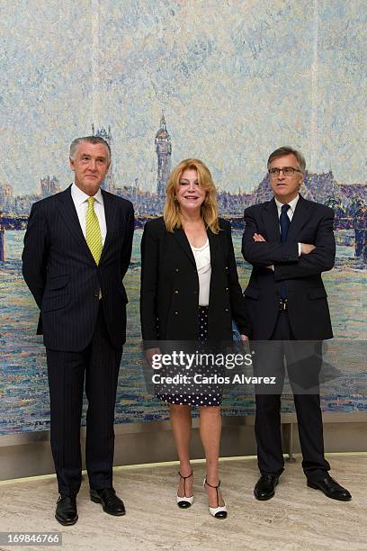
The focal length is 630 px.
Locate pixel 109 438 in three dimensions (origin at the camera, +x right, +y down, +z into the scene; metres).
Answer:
(-0.38, 0.83, 3.19)

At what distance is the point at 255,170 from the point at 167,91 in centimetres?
73

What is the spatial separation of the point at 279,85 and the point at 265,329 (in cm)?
161

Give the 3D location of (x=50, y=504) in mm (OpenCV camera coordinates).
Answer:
(-679, 1171, 3227)

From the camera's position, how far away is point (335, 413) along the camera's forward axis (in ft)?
13.2

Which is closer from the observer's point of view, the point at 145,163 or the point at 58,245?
the point at 58,245

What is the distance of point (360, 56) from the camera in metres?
3.94

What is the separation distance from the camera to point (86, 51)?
3654 millimetres

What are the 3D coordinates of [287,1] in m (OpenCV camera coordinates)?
(0.64, -1.69, 3.88)

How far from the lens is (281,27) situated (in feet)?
12.7

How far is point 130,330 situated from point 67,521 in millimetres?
1209

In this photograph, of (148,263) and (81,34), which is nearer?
(148,263)

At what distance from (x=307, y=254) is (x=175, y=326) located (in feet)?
2.51

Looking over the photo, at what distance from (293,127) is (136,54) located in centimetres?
106

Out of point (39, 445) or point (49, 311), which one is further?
point (39, 445)

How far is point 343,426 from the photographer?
402 centimetres

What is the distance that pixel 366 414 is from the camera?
13.2 feet

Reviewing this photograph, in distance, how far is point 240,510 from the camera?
3.16 metres

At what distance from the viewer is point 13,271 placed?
3.60 m

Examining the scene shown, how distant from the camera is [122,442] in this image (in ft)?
12.4

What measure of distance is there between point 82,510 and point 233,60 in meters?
2.71
